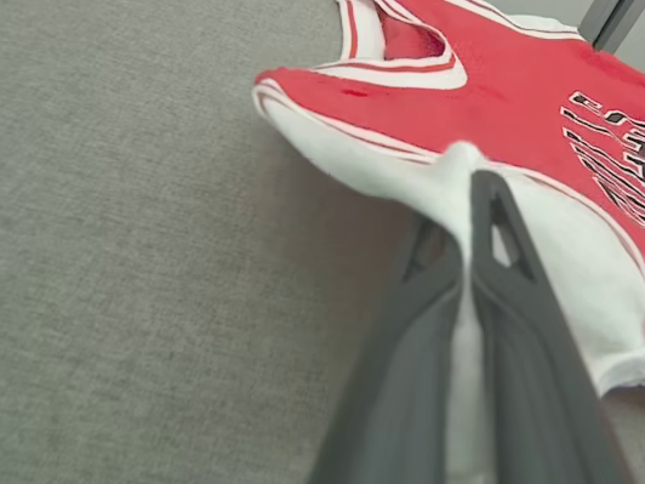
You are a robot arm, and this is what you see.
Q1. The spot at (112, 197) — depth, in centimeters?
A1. ~22.7 cm.

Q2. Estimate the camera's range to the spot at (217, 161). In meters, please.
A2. ~0.246 m.

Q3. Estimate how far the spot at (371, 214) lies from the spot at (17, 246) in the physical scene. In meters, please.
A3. ~0.115 m.

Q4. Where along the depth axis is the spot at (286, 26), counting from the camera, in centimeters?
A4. ~32.2 cm.

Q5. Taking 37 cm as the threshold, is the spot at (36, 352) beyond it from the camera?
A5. No.

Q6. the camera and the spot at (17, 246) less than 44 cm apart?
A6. Yes.

